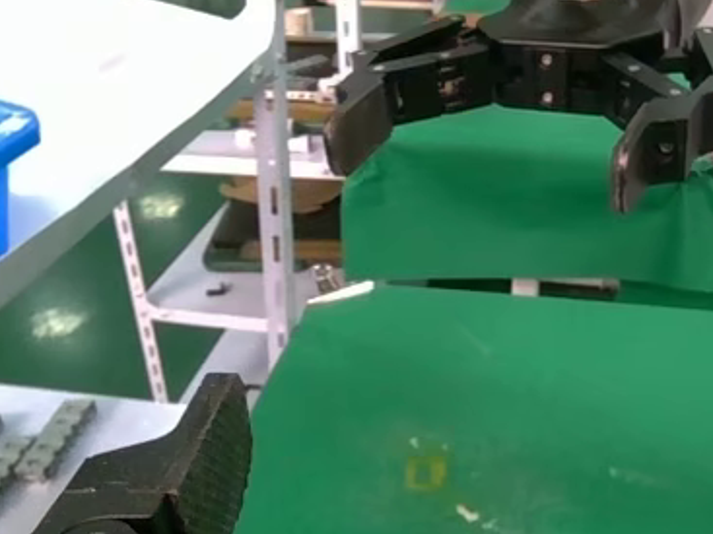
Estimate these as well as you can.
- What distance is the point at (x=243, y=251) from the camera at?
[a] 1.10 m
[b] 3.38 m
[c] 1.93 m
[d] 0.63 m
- [c]
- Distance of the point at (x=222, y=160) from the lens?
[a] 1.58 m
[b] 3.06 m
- [a]
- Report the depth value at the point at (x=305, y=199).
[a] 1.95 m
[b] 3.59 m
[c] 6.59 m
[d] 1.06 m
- [a]
